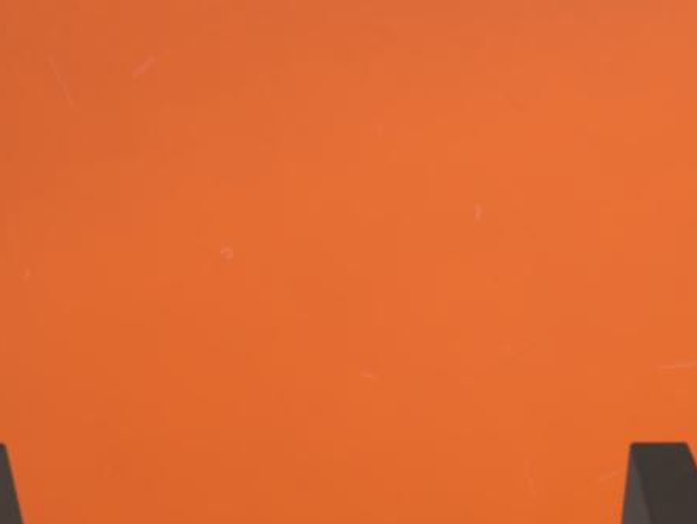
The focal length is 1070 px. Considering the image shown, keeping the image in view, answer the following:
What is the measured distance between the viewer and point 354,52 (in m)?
0.343

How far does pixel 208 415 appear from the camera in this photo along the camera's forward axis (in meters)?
0.477

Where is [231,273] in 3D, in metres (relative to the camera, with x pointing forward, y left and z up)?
(0.420, 0.045, -0.004)

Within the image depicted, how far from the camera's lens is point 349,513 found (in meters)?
0.497

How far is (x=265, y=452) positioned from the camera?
48.4 centimetres

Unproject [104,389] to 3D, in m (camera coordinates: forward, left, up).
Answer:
(0.483, 0.106, -0.055)

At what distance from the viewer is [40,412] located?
0.506 meters

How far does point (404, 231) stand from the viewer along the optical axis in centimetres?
38.4

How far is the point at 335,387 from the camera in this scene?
0.446 metres

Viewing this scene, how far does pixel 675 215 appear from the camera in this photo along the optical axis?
350mm

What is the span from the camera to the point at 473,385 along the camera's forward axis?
425 millimetres
